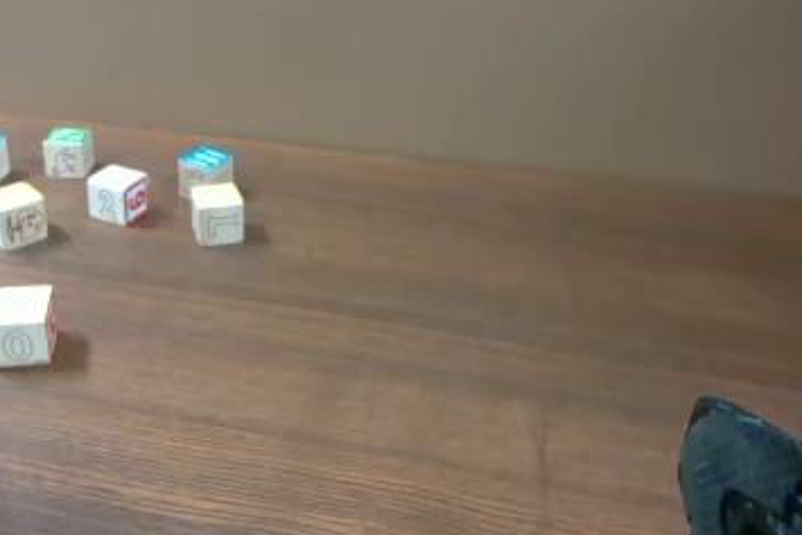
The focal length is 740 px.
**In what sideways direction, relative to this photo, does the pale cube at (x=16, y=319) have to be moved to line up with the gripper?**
right

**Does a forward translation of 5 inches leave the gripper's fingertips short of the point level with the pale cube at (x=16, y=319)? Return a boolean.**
true

